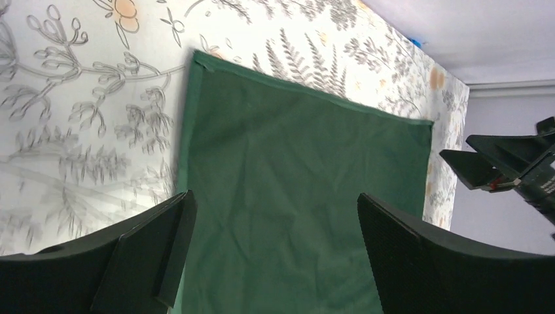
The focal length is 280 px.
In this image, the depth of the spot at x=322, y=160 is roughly 0.288 meters.
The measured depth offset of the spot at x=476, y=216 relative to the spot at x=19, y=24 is 0.578 meters.
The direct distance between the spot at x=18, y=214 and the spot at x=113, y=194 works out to 0.039 meters.
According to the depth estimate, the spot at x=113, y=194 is 0.156 meters from the camera.
